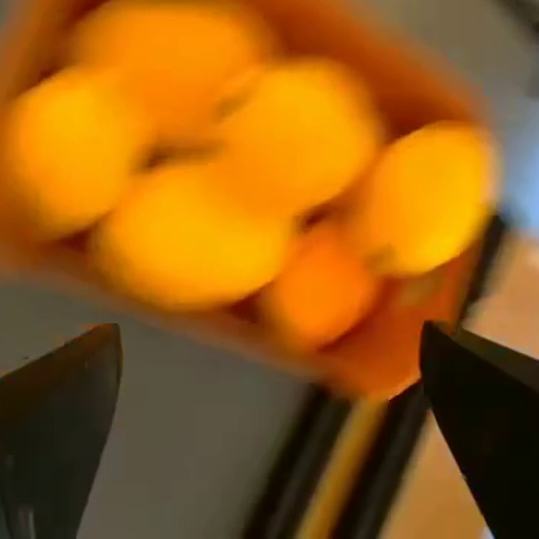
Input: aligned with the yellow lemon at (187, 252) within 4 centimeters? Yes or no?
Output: yes
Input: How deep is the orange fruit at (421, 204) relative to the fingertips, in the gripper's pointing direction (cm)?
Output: It's 12.3 centimeters.
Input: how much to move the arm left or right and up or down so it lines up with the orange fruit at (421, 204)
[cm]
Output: Approximately 8.2 centimeters right and 0.5 centimeters up.
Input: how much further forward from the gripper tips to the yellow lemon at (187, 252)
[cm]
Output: Estimated 9.2 centimeters.
